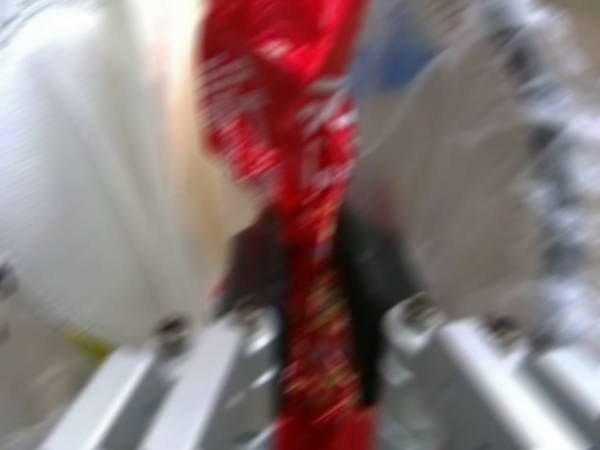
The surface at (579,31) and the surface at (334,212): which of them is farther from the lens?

the surface at (579,31)

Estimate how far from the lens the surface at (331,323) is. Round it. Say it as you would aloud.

eleven centimetres

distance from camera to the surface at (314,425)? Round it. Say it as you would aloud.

eleven centimetres

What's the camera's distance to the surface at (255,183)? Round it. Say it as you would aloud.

eleven centimetres

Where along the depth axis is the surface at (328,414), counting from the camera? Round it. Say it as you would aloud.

eleven centimetres

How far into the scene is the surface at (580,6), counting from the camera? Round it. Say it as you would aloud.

ninety-two centimetres

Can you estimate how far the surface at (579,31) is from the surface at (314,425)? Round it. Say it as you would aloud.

one hundred four centimetres

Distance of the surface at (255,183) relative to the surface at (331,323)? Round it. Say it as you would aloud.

four centimetres

